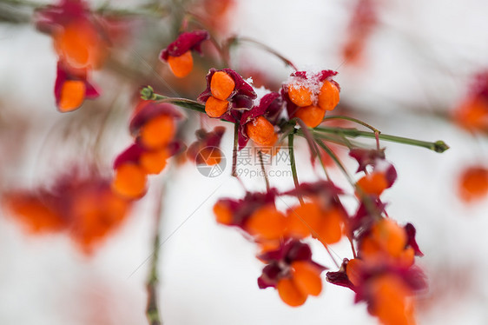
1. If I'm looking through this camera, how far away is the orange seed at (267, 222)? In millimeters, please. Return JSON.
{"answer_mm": 97}
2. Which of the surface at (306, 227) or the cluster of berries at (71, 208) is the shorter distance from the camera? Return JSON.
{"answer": "surface at (306, 227)"}
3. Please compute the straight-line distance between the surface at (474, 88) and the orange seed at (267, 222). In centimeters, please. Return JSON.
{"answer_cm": 8.3}
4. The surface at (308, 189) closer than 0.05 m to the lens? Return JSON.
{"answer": false}
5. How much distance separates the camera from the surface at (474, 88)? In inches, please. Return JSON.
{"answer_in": 6.1}
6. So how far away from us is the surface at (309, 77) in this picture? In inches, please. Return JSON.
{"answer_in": 3.6}
